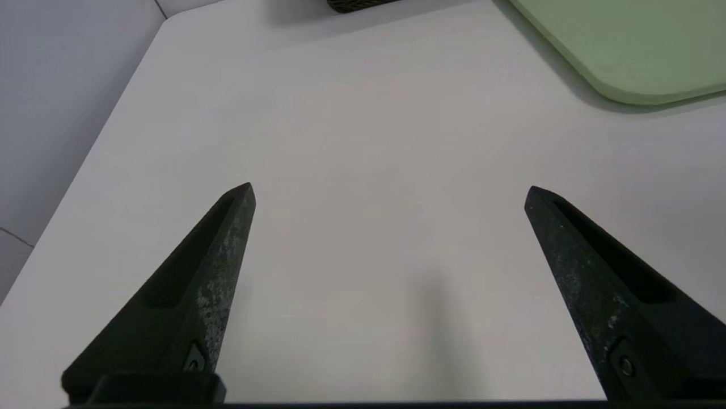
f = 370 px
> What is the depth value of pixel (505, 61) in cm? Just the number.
30.4
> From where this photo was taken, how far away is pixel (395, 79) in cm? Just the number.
31.9
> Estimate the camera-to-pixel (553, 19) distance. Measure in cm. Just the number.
32.5
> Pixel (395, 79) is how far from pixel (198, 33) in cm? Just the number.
31.9
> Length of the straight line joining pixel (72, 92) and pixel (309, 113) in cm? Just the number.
26.3
